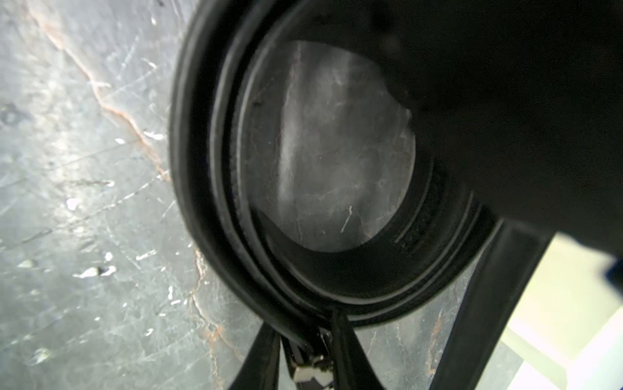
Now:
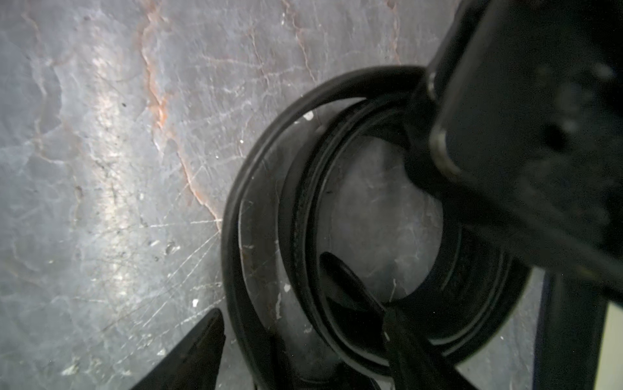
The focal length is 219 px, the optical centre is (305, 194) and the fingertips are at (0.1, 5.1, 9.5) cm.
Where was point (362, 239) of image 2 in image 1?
[318, 151]
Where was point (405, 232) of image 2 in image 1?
[371, 152]
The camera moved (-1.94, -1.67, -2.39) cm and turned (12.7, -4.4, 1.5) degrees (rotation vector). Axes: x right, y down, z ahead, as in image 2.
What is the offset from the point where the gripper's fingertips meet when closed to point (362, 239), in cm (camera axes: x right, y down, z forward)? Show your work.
Same point in image 1: (318, 151)
Lens distortion: small, but non-square pixels can throw off triangulation
Depth: about 13.9 cm
Right of the camera: about 3.6 cm
Down from the camera: about 2.6 cm
Offset = (right, down, depth) - fingertips = (3.6, 2.6, 13.9) - (0.1, 5.1, 9.5) = (3.5, -2.5, 4.4) cm
If I closed now, would that point be between the fingertips? no
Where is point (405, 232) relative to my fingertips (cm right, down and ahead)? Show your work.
Same point in image 1: (371, 152)
Lens distortion: small, but non-square pixels can throw off triangulation
Depth: about 14.3 cm
Right of the camera: about 6.5 cm
Down from the camera: about 2.3 cm
Offset = (right, down, depth) - fingertips = (6.5, 2.3, 14.3) - (0.1, 5.1, 9.5) = (6.4, -2.8, 4.8) cm
If I closed now, would that point be between the fingertips? no
